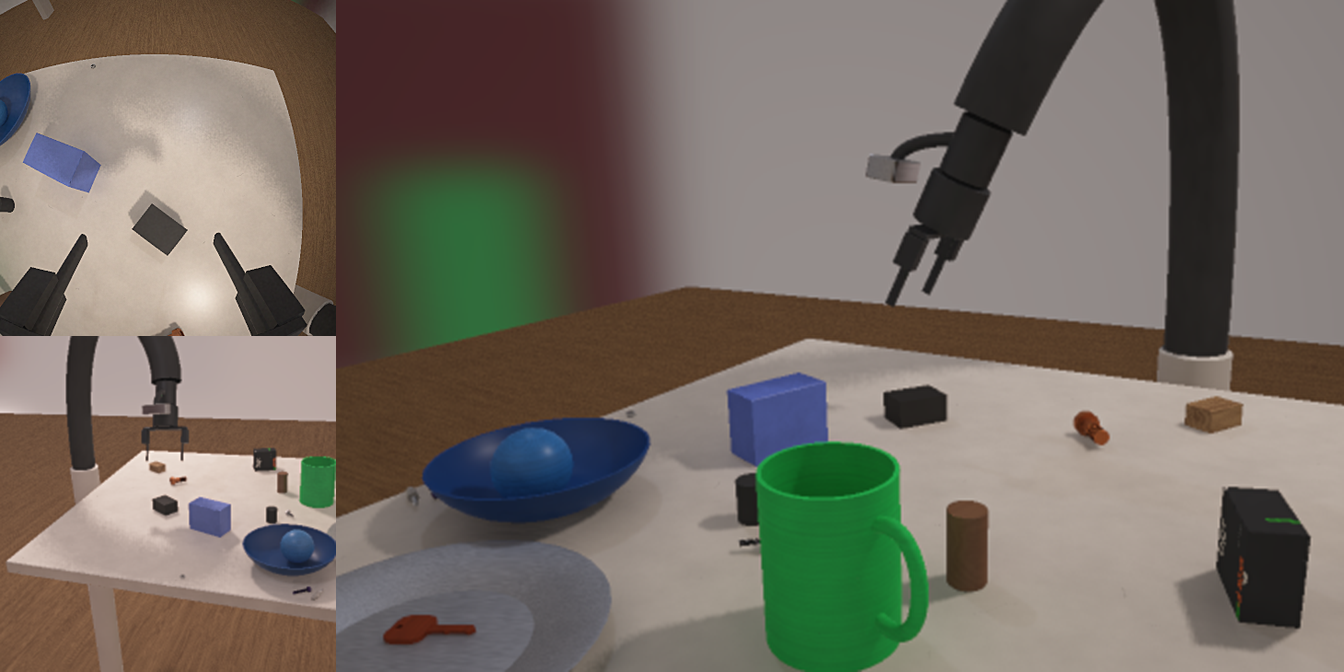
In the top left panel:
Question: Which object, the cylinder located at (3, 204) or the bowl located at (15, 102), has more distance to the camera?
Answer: bowl

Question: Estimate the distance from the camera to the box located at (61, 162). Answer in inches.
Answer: 7.6

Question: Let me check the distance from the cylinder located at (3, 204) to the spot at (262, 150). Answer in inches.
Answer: 17.8

